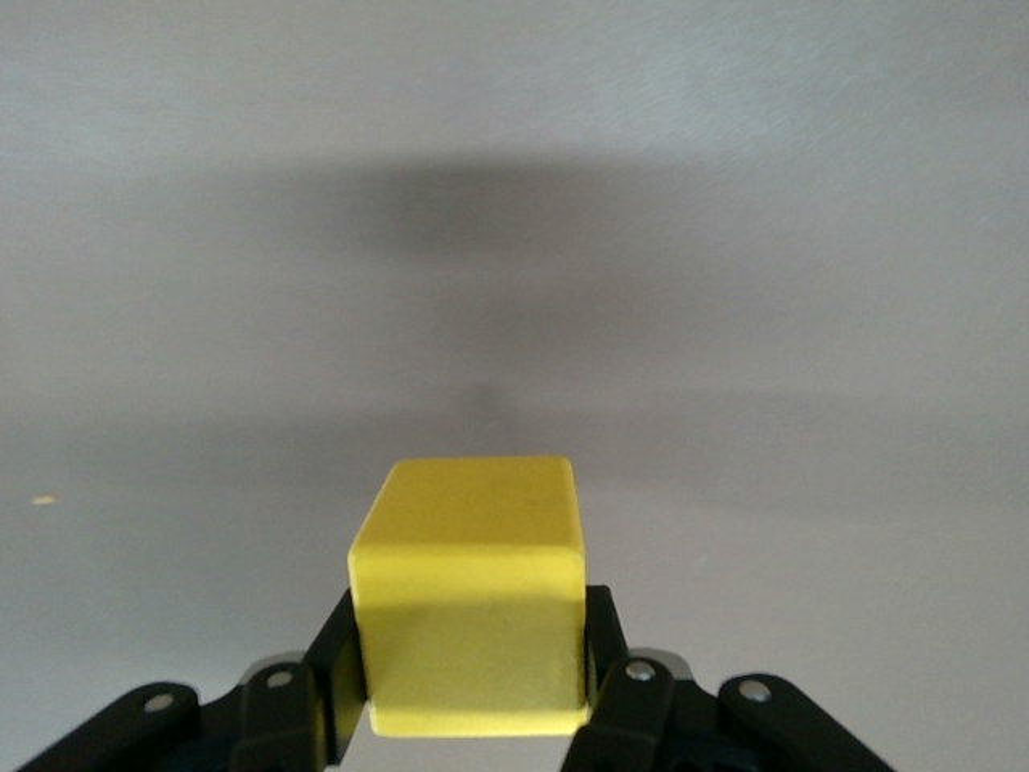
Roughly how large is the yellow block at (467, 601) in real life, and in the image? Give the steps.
True size ≈ 6.7 cm
Edge pixels: (467, 459), (467, 735)
Apparent size = 735 - 459 = 276 px
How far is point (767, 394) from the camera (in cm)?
24.7
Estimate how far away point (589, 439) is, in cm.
26.3
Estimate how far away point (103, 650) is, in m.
0.340
